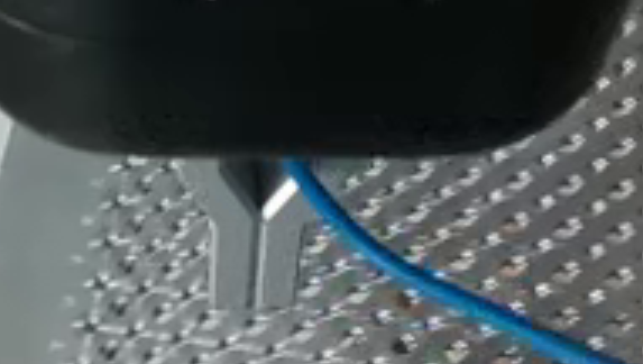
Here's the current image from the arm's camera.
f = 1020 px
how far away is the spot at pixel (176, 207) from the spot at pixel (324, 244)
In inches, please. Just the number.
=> 2.7
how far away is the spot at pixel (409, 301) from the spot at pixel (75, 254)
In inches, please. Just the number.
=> 5.7
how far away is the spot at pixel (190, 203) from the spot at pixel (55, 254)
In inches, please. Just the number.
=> 2.5
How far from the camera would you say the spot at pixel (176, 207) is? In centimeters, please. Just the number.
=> 45.1
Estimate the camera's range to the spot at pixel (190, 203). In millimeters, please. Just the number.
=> 453
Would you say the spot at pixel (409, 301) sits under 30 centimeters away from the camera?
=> no
